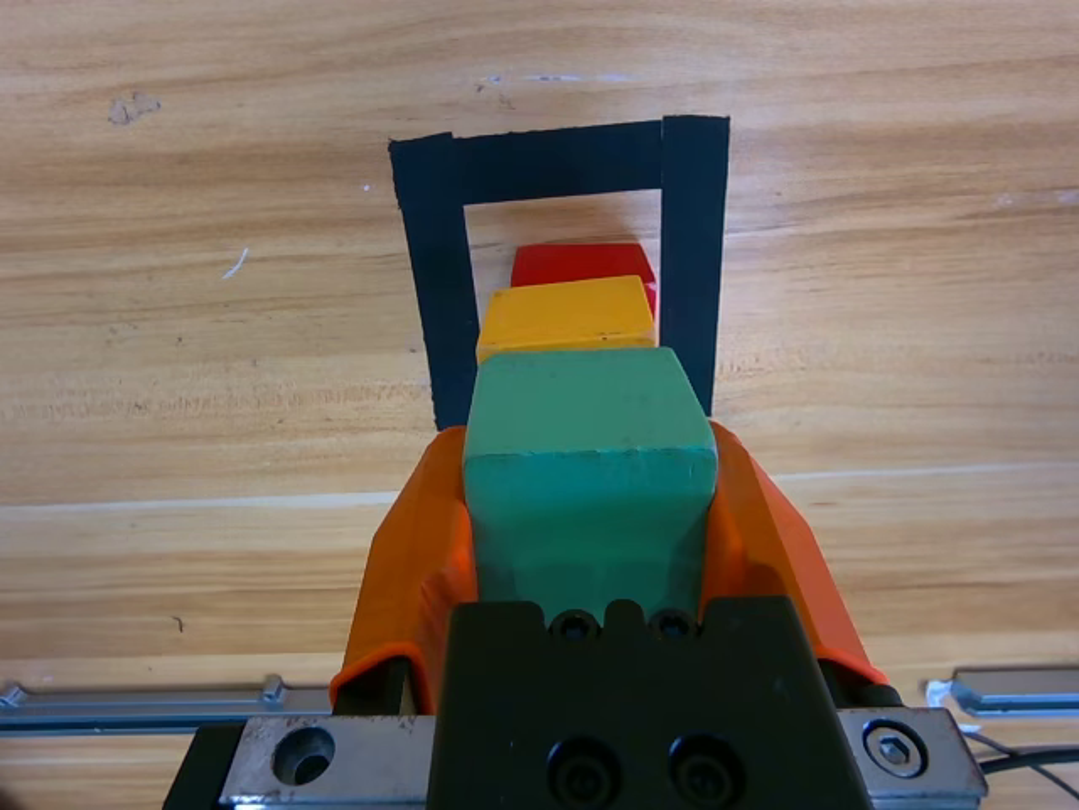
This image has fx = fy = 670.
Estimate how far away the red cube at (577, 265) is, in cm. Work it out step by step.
True size ≈ 4.5 cm
Edges: (517, 253), (654, 281)
Size in the image = √((654 - 517)² + (281 - 253)²) = 140 px
Distance from the camera = focal length × true size / size in the image = 670 × 4.5 / 140 = 21.5 cm
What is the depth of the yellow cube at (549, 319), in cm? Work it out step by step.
True size ≈ 3.9 cm
Edges: (484, 326), (650, 309)
Size in the image = √((650 - 484)² + (326 - 309)²) = 167 px
Distance from the camera = focal length × true size / size in the image = 670 × 3.9 / 167 = 15.6 cm
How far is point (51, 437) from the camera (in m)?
0.258
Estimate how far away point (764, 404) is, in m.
0.241
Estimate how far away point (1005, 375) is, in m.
0.233
